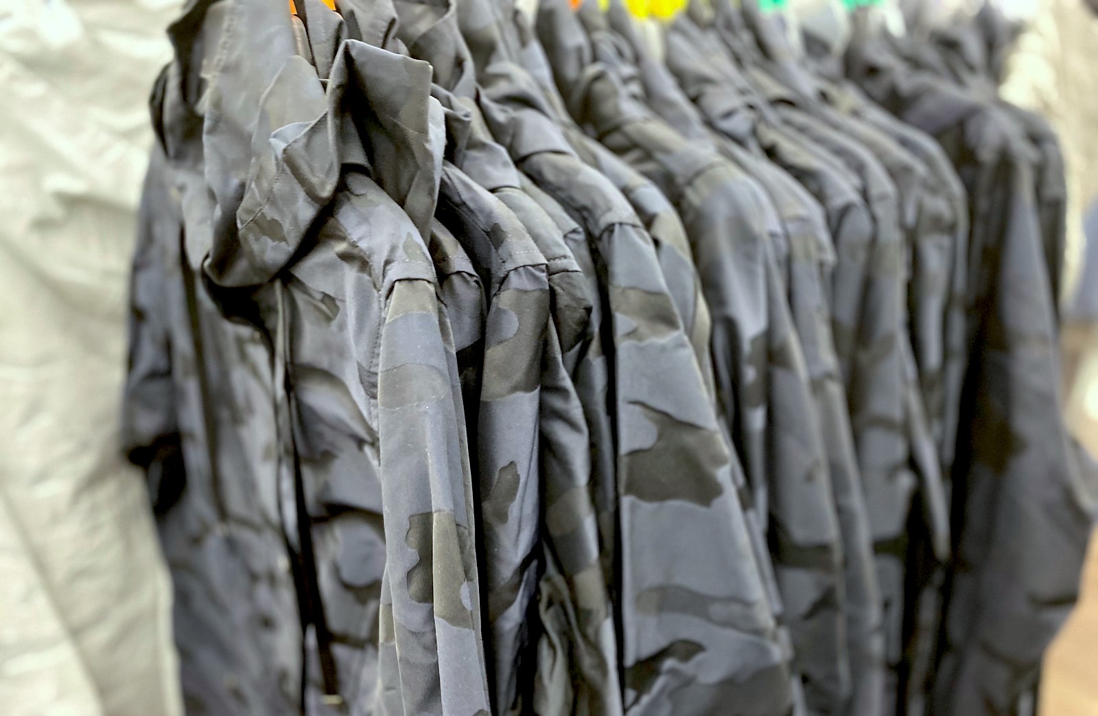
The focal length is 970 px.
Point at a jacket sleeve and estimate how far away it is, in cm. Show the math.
Location: (152, 347)
Opposite edges: (155, 153), (158, 509)
Size in the image = sqrt((158 - 155)^2 + (509 - 153)^2) = 356 px
Physical size: about 27.6 cm
Distance from the camera = focal length * physical size / size in the image = 970 * 27.6 / 356 = 75.2 cm
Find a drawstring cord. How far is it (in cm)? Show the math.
Location: (305, 526)
Opposite edges: (278, 282), (327, 704)
Size in the image = sqrt((327 - 278)^2 + (704 - 282)^2) = 425 px
Physical size: about 29.4 cm
Distance from the camera = focal length * physical size / size in the image = 970 * 29.4 / 425 = 67.1 cm
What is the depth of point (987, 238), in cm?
78.6
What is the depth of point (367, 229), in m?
0.501
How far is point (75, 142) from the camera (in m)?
0.708
